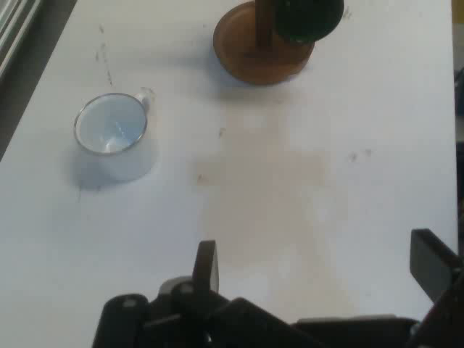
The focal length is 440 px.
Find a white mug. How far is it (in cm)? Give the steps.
Pixel: (112, 130)
Edges: (111, 93), (117, 179)
Apparent size = √((117 - 111)² + (179 - 93)²) = 86 px
True size ≈ 11.1 cm
Depth = focal length · true size / apparent size = 440 · 11.1 / 86 = 56.8 cm
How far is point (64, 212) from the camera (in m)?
0.567
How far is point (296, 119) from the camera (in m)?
0.606
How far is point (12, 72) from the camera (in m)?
0.684
